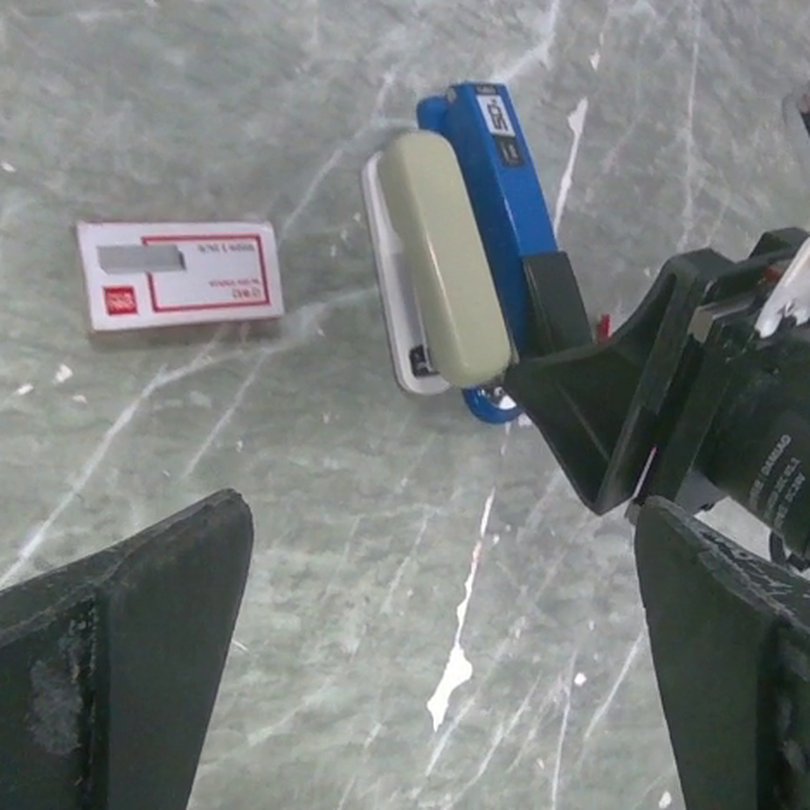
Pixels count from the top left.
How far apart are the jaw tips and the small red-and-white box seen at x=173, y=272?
Around 6.7 inches.

